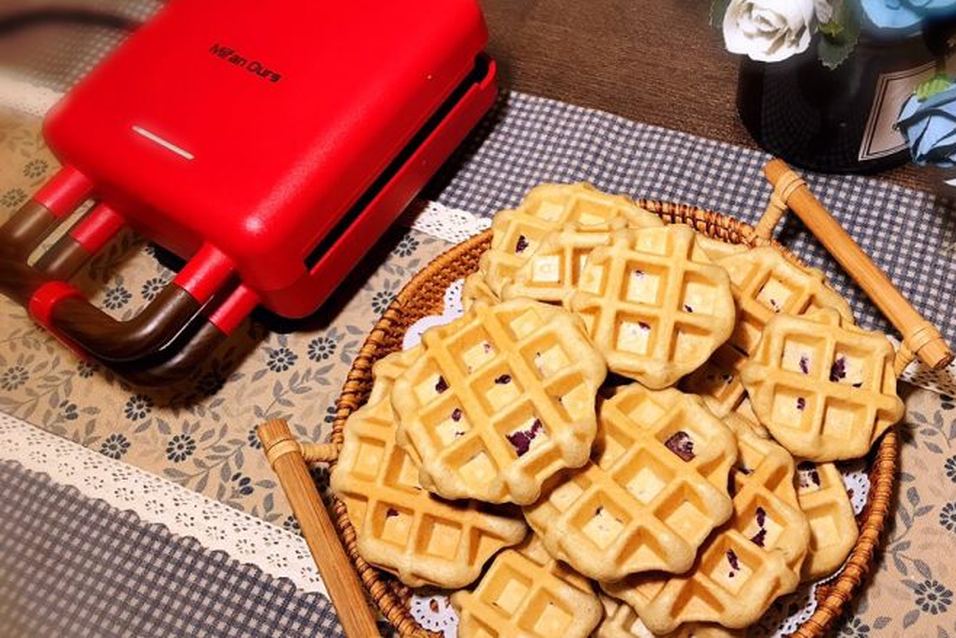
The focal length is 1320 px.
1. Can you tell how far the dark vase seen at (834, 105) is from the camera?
Estimated at 74.9 centimeters.
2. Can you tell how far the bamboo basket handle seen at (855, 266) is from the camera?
Estimated at 70.6 centimeters.
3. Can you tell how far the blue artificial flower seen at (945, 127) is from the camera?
Estimated at 65.8 centimeters.
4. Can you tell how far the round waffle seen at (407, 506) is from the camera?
Estimated at 65.3 centimeters.
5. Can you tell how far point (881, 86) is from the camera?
Estimated at 71.4 centimeters.
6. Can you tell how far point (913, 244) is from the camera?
Estimated at 79.3 centimeters.
